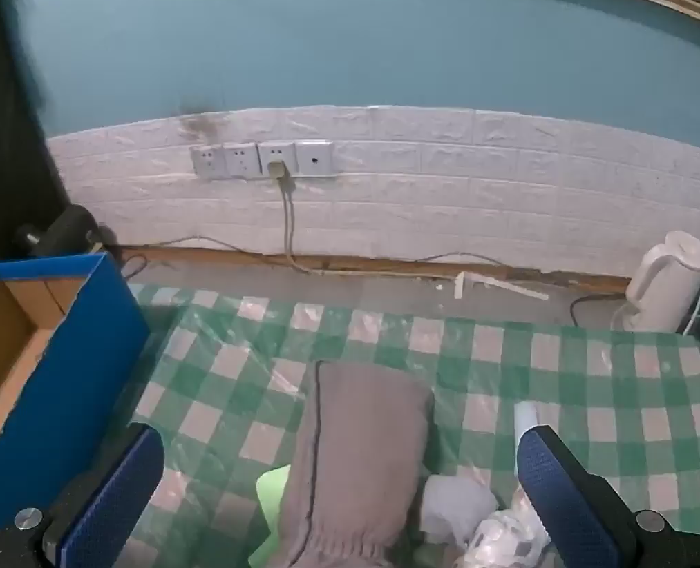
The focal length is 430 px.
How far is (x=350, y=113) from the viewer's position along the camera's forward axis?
2.611ft

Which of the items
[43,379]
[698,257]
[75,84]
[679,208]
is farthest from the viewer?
[75,84]

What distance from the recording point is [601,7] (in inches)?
21.23

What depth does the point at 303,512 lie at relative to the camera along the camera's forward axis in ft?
0.792

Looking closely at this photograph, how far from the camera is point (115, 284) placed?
0.370m

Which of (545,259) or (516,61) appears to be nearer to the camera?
(516,61)

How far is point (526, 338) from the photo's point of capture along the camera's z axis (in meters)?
0.386

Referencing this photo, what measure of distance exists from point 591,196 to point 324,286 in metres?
0.650

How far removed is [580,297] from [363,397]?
820mm

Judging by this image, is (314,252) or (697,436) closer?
(697,436)

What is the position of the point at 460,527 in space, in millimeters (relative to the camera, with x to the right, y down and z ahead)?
(76, 164, 247)

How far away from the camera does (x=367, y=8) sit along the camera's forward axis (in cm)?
64.8

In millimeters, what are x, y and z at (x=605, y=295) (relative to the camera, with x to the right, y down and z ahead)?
(639, 20, 928)

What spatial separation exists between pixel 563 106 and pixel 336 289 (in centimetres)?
64.9

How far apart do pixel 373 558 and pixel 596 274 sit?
3.092 ft

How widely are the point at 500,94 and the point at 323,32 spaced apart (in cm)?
34.6

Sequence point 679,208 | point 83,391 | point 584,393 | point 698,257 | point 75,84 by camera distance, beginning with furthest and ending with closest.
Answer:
point 75,84, point 679,208, point 698,257, point 584,393, point 83,391

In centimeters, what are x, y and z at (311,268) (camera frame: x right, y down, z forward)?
(-9.5, -4.0, 106.0)

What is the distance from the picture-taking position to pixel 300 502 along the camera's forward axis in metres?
0.251

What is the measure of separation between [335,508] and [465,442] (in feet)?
0.463

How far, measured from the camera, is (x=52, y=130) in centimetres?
91.2

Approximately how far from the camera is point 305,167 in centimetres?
89.5

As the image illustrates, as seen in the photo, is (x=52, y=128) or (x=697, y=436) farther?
(x=52, y=128)
